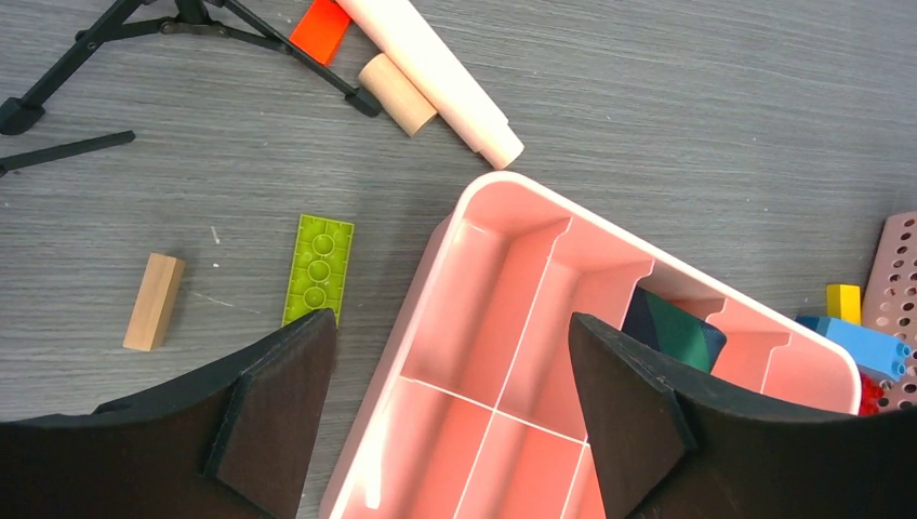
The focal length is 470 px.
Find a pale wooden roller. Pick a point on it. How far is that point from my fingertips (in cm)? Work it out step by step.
Where the fingertips would meet: at (448, 318), depth: about 14.9 cm
Pale wooden roller: at (383, 78), depth: about 29.2 cm
Ahead = object depth - fingertip depth = 29.2 - 14.9 = 14.3 cm
Right of the fingertips: about -4.4 cm
Down from the fingertips: about -13.2 cm
Straight-line distance = sqrt(ahead^2 + right^2 + down^2) = sqrt(14.3^2 + (-4.4)^2 + (-13.2)^2) = 20.0 cm
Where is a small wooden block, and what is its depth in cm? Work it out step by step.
Pixel: (147, 327)
Edge pixels: (141, 349), (168, 256)
Size in the image = sqrt((168 - 141)^2 + (349 - 256)^2) = 97 px
Actual size: about 5.0 cm
Depth = focal length * actual size / size in the image = 470 * 5.0 / 97 = 24.2 cm
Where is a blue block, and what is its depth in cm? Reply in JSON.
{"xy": [877, 350], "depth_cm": 36.9}
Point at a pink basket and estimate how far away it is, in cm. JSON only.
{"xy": [466, 448], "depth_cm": 26.4}
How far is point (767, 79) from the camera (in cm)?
42.7
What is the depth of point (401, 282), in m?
0.307
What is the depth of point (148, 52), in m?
0.271
